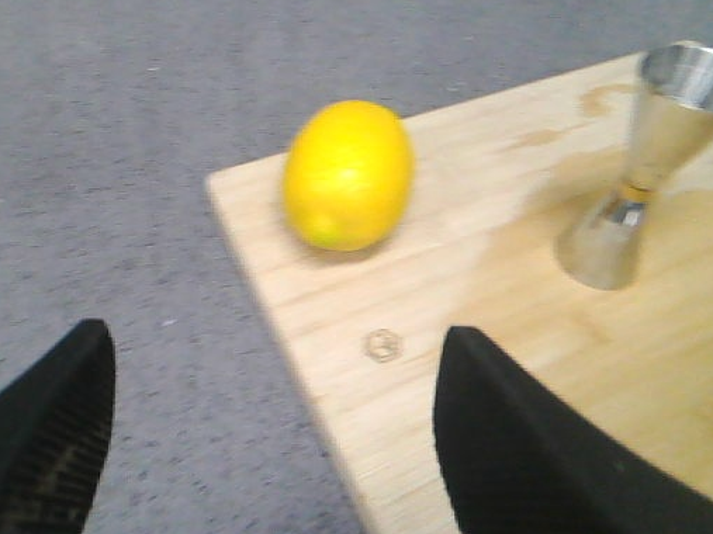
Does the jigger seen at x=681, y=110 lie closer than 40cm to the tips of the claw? yes
